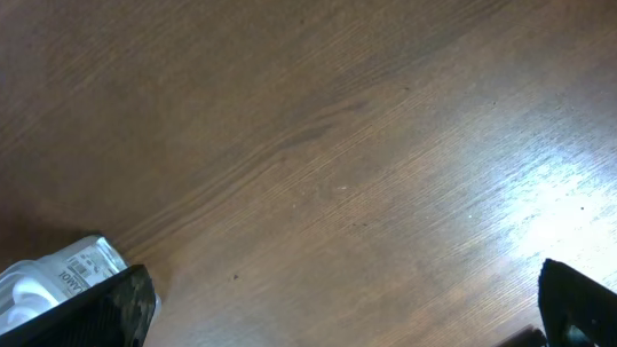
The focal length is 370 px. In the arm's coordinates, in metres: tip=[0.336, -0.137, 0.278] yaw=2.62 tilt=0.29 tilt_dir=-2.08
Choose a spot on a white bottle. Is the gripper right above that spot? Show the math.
White bottle: at (39, 283)
Spot straight below the gripper: (334, 144)
Offset right in the image ≈ -0.242 m
Offset up in the image ≈ -0.105 m
Image right, in the arm's axes = (cos(yaw), sin(yaw)) = (cos(2.62), sin(2.62)) = (-0.867, 0.498)
Image up, in the arm's axes = (-sin(yaw), cos(yaw)) = (-0.498, -0.867)
Move = offset right · image right + offset up · image up = -0.242 · (-0.867, 0.498) + (-0.105) · (-0.498, -0.867) = (0.262, -0.029) m
Target = tip + move = (0.336, -0.137) + (0.262, -0.029) = (0.598, -0.166) m
Distance to move = √(0.262² + (-0.029)²) = 0.264 m
Lined up (within 0.02 m)? 0.264 ≥ 0.02, so no
